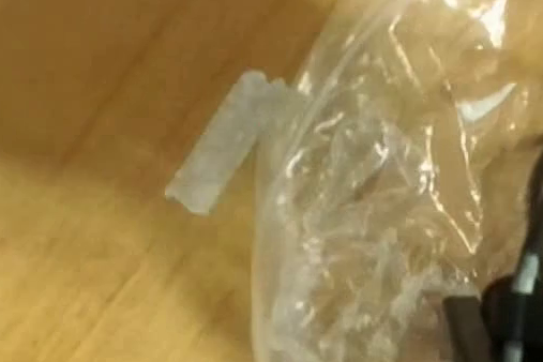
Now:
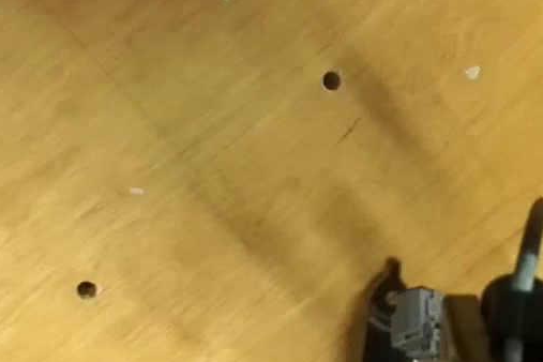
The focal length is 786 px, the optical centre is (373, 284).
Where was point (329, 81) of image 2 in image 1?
out of view
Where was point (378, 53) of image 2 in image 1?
out of view
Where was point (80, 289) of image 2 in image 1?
out of view
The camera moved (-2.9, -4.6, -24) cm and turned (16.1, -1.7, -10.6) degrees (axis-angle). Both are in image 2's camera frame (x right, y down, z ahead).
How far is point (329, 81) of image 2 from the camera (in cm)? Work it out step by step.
Match in image 1: out of view, so can't triangulate
Depth by eye ≈ 40.4 cm
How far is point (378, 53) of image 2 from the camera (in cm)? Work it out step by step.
Match in image 1: out of view, so can't triangulate
Depth by eye ≈ 40.2 cm
